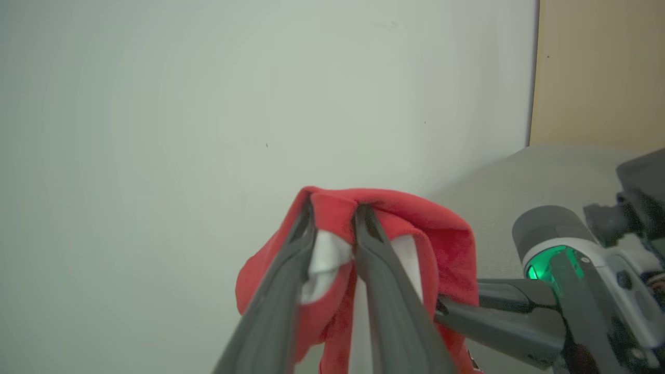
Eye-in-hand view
[request] From the camera, how far is the surface at (458, 102)?
[1] 57.7 inches [2] 37.9 inches
[reply] [2]
[request] the surface at (251, 215) vs the surface at (354, 172), which is further away
[1] the surface at (251, 215) [2] the surface at (354, 172)
[reply] [2]
[request] Give the depth of the surface at (327, 78) relative to the camera.
[1] 97.1 inches [2] 25.0 inches [3] 39.3 inches [4] 61.8 inches
[reply] [2]
[request] If you measured from the camera, would the surface at (438, 36) or the surface at (312, 161) be closer?
[1] the surface at (438, 36) [2] the surface at (312, 161)
[reply] [2]
[request] Is the surface at (324, 167) out past 62 inches from the camera?
[1] Yes [2] No
[reply] [2]
